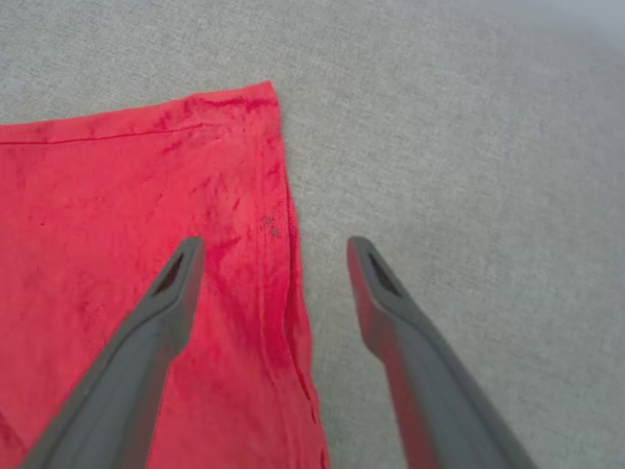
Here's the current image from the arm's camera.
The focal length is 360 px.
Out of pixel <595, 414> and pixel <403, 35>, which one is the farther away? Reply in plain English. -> That would be pixel <403, 35>.
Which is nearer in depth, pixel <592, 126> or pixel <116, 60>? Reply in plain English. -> Pixel <116, 60>.
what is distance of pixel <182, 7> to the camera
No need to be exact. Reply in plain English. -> It's roughly 23 cm from the lens.
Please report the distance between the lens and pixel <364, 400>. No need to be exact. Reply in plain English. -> It's about 19 cm away.
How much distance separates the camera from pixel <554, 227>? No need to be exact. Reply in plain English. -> It's 23 cm away.
